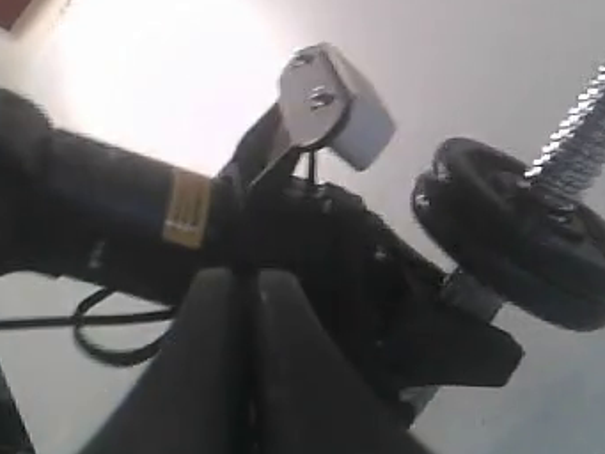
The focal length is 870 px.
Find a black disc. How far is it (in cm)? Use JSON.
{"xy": [559, 261], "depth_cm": 28.2}
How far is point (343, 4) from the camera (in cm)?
69.3
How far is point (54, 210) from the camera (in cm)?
32.1
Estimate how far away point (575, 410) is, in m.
0.399
